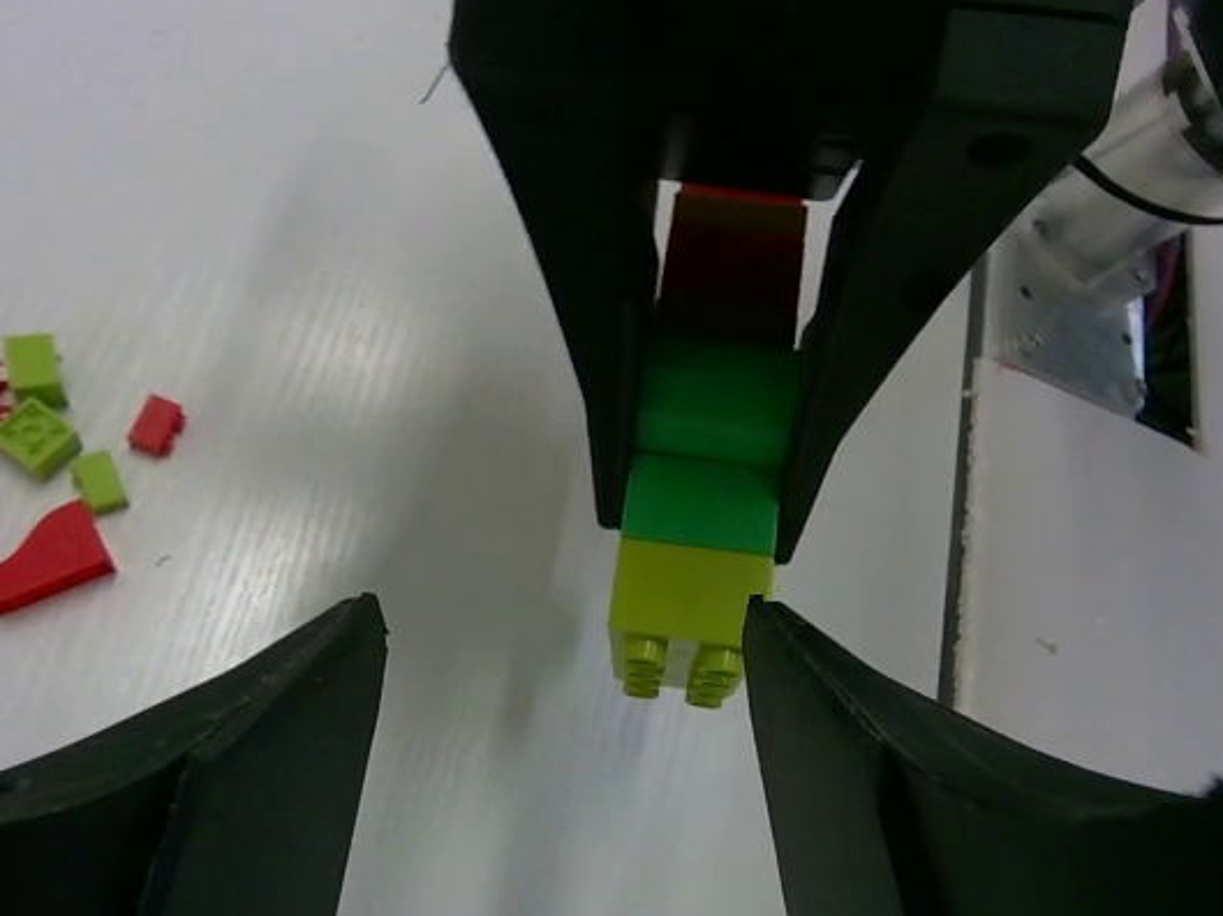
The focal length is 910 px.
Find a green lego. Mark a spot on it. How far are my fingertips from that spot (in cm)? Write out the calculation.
Where the fingertips would meet: pixel (559, 625), depth ≈ 14.9 cm
Green lego: pixel (33, 436), depth ≈ 25.4 cm
Ahead = object depth - fingertip depth = 25.4 - 14.9 = 10.5 cm
Right of the fingertips ≈ -15.4 cm
Down from the fingertips ≈ -4.0 cm
Distance = sqrt(ahead^2 + right^2 + down^2) = sqrt(10.5^2 + (-15.4)^2 + (-4.0)^2) = 19.1 cm
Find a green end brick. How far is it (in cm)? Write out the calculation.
Location: (33, 373)
Opposite edges: (26, 335), (38, 399)
Size in pixels = sqrt((38 - 26)^2 + (399 - 335)^2) = 65 px
True size ≈ 1.9 cm
Depth = focal length * true size / size in pixels = 910 * 1.9 / 65 = 26.6 cm
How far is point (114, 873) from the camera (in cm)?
7.0
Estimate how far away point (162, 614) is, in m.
0.260
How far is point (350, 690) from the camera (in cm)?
13.5
